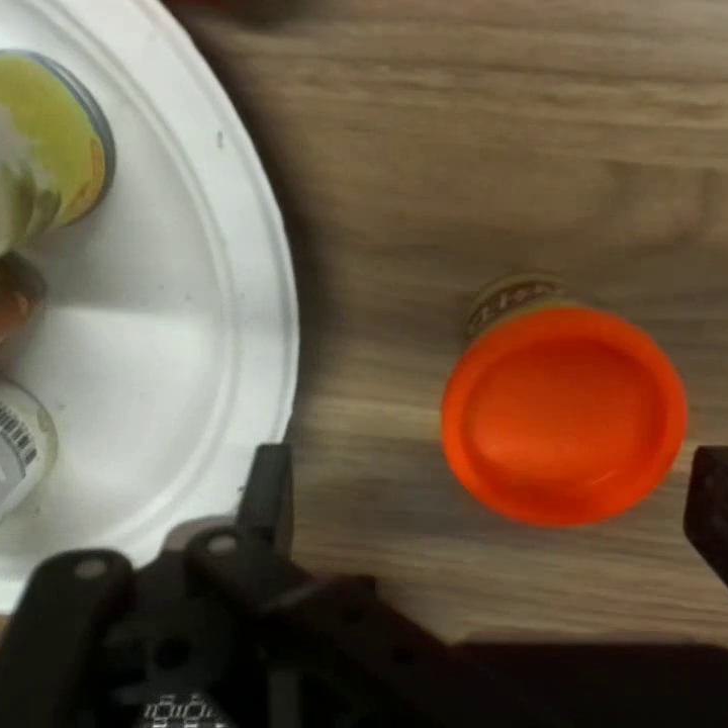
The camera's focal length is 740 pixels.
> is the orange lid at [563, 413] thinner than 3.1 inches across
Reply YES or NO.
YES.
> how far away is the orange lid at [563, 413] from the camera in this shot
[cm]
16.0 centimetres.
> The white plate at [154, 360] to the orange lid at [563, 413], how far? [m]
0.121 metres.
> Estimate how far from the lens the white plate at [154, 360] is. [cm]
21.9 centimetres.
